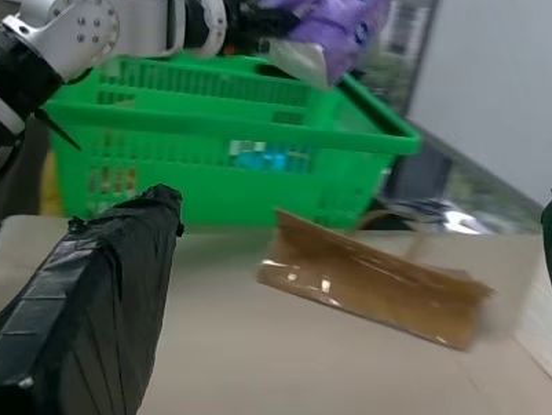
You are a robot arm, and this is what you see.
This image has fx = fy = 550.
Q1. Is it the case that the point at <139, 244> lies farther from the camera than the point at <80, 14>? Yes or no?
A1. no

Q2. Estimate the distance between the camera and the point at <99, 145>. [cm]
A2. 48.6 cm

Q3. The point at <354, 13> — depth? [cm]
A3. 49.0 cm

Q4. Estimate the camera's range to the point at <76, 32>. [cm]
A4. 37.3 cm

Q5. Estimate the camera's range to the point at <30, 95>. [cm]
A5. 36.7 cm

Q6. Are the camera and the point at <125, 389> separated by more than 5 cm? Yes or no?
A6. yes

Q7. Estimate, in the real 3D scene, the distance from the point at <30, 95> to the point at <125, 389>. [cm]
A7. 33.8 cm

